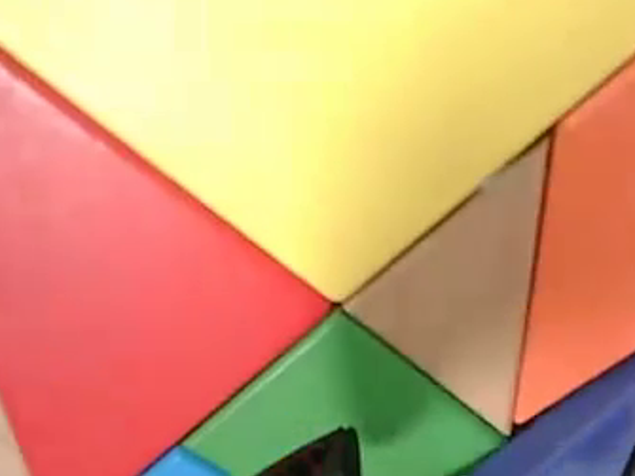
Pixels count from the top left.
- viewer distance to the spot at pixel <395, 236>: 117 millimeters
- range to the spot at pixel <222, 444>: 140 millimeters
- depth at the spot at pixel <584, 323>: 122 millimeters
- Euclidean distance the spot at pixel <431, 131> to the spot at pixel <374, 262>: 21 millimeters
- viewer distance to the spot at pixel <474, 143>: 109 millimeters
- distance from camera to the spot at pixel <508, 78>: 104 millimeters
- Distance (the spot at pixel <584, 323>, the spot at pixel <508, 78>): 39 millimeters
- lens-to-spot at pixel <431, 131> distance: 109 millimeters
